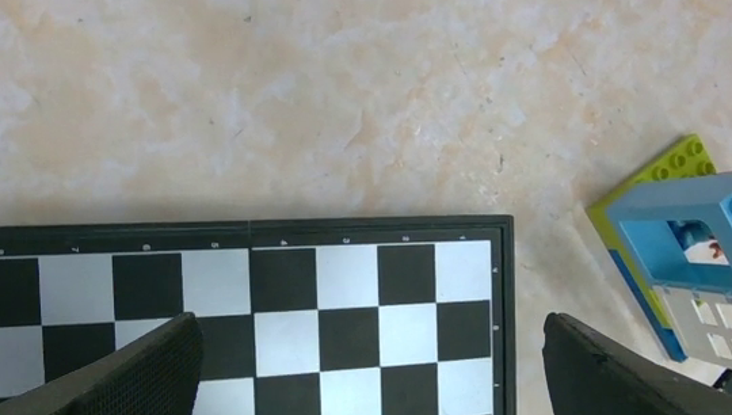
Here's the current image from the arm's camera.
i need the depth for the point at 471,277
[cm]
It's about 35.1 cm away.
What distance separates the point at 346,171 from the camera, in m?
The depth is 0.358 m.
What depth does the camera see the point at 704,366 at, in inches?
I'd say 16.1 in.
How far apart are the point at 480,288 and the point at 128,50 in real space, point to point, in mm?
It comes to 244 mm.
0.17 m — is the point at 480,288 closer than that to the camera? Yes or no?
No.
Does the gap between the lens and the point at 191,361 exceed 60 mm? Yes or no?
Yes.
